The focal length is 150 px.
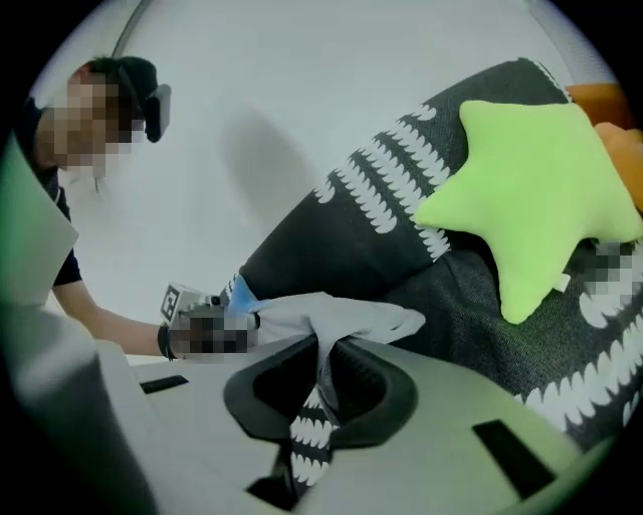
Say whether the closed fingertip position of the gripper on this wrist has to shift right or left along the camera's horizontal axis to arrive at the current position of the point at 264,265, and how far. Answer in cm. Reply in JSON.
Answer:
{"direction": "left", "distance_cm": 18.0}

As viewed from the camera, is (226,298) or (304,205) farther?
(226,298)

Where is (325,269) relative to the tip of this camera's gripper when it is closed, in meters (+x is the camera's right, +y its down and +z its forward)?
(0.008, -0.025, 0.261)

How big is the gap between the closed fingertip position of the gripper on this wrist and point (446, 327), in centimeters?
18.6

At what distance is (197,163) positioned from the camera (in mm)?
403

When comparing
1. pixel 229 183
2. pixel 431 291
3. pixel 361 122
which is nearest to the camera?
pixel 431 291

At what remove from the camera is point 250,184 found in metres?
0.41

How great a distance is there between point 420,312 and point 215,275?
86.9cm

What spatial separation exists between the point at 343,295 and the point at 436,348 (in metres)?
0.24

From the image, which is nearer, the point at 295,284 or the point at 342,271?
the point at 342,271

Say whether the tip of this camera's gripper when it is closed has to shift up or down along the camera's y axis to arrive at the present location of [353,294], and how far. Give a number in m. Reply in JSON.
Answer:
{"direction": "down", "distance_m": 0.038}

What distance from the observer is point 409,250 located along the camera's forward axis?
0.28 meters

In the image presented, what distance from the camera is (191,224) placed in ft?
1.87

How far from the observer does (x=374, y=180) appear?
0.26m

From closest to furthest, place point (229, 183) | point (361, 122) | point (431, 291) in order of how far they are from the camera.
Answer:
1. point (431, 291)
2. point (361, 122)
3. point (229, 183)

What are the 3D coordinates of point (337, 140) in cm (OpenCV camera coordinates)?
(2.9, -27.2, 29.8)

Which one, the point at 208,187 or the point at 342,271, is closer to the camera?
the point at 342,271

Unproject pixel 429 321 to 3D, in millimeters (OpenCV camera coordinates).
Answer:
(159, 96, 191)

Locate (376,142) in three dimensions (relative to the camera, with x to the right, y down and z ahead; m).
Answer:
(0.100, -0.224, 0.243)

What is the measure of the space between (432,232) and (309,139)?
1.130 feet

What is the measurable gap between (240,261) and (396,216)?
22.58 inches

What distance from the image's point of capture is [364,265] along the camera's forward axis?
0.33m

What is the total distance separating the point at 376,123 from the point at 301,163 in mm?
200

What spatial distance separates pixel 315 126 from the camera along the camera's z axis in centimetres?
29.1

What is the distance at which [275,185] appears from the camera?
38.9cm

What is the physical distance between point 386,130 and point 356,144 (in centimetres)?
7.8

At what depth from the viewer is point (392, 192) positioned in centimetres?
25.3
